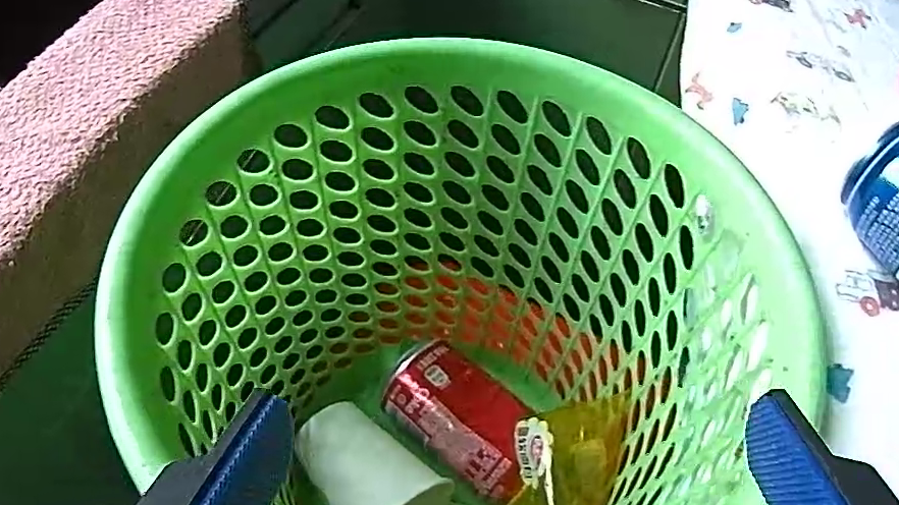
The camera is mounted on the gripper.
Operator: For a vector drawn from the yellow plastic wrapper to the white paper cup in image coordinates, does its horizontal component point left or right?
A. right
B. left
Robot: B
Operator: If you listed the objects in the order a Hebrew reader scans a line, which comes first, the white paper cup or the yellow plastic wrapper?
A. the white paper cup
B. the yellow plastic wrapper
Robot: B
